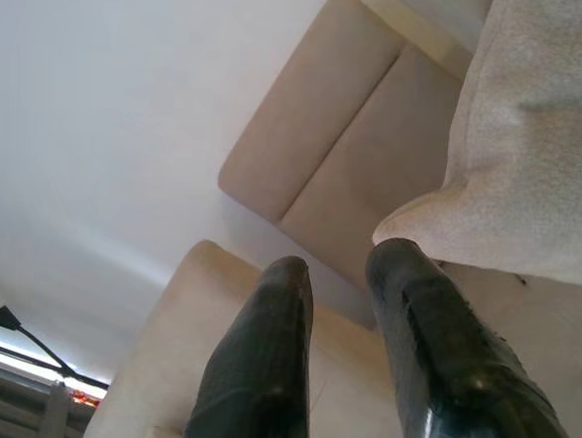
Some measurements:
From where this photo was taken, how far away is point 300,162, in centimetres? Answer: It's roughly 93.8 cm from the lens.
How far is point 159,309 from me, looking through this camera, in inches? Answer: 31.8 in from the camera.
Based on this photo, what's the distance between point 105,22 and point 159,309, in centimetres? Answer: Somewhere around 63.8 cm.
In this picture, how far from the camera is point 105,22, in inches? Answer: It's roughly 35.7 in from the lens.
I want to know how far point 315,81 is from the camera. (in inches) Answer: Close to 35.3 in.
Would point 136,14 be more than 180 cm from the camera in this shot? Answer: Nope.
